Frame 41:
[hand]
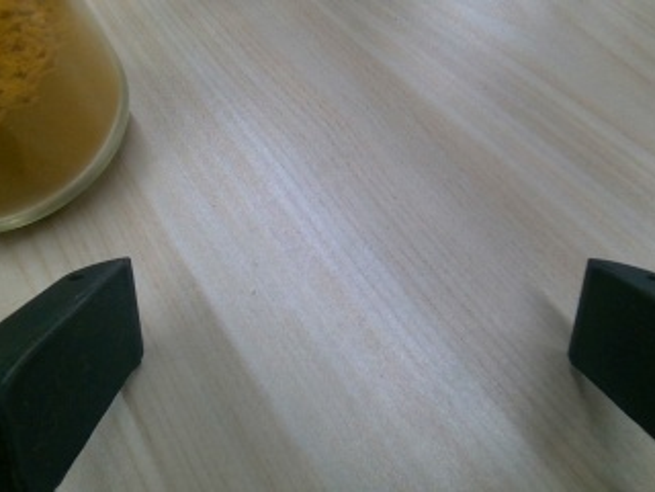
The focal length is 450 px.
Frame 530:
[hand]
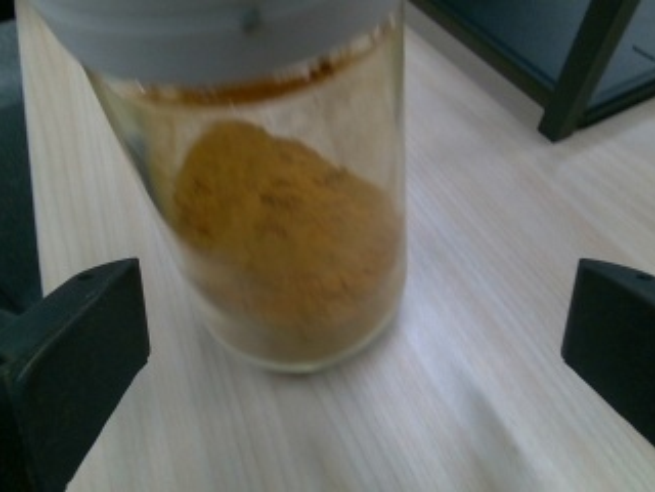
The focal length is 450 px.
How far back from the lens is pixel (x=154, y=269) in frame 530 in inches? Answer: The camera sees pixel (x=154, y=269) in frame 530 at a depth of 3.5 inches.
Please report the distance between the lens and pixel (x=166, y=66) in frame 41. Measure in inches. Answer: The range from the camera to pixel (x=166, y=66) in frame 41 is 2.8 inches.
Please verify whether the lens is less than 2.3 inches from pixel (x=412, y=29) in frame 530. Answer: No.
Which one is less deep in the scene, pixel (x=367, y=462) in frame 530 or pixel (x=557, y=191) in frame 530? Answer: In the depth comparison of pixel (x=367, y=462) in frame 530 and pixel (x=557, y=191) in frame 530, the closer one is pixel (x=367, y=462) in frame 530.
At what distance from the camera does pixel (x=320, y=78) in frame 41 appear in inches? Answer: The distance between the lens and pixel (x=320, y=78) in frame 41 is 2.8 inches.
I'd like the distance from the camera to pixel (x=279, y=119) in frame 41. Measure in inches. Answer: Pixel (x=279, y=119) in frame 41 sits 2.6 inches from the camera.
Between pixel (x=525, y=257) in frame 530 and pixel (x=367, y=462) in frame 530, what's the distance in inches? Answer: The distance of pixel (x=525, y=257) in frame 530 from pixel (x=367, y=462) in frame 530 is about 1.9 inches.
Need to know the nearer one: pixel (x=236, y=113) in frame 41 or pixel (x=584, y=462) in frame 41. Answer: Looking at pixel (x=236, y=113) in frame 41 and pixel (x=584, y=462) in frame 41, the camera sits closer to pixel (x=584, y=462) in frame 41.
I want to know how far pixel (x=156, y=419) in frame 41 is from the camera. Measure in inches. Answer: Relative to the camera, pixel (x=156, y=419) in frame 41 sits at a depth of 1.8 inches.
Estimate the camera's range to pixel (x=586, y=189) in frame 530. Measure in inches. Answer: In camera coordinates, pixel (x=586, y=189) in frame 530 has a depth of 3.8 inches.
